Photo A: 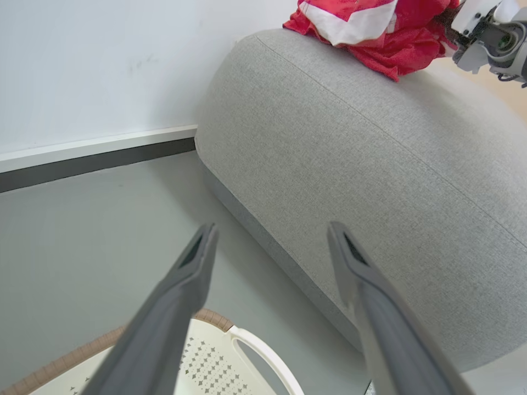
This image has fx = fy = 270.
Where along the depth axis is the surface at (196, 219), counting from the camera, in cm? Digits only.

53.5

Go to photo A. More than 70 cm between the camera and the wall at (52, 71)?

No

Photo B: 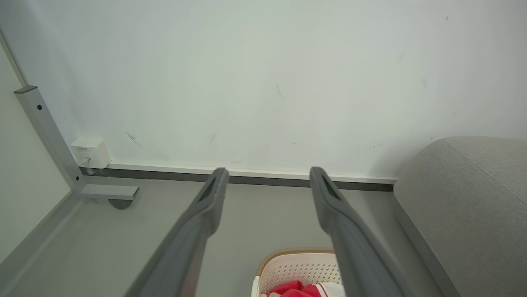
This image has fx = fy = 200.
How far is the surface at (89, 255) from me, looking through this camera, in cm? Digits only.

52.0

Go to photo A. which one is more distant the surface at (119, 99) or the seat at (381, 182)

surface at (119, 99)

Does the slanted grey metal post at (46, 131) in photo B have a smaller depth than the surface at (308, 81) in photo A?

No

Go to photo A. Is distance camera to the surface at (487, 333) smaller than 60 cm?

Yes

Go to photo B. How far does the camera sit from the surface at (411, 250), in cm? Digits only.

61.2

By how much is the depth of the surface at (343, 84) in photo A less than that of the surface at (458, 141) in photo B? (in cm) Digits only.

17.2

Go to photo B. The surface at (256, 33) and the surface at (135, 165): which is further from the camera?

surface at (135, 165)

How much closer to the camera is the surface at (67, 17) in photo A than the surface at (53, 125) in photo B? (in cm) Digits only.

14.9

